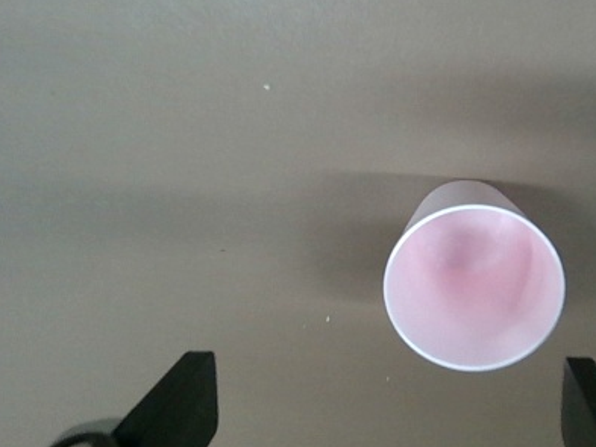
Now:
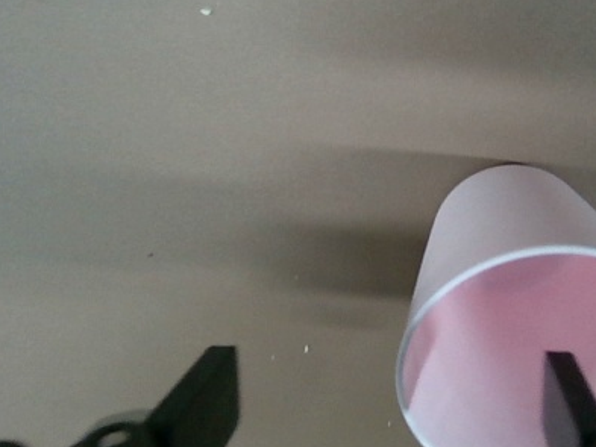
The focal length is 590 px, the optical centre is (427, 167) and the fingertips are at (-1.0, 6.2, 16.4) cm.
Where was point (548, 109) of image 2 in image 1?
[522, 148]
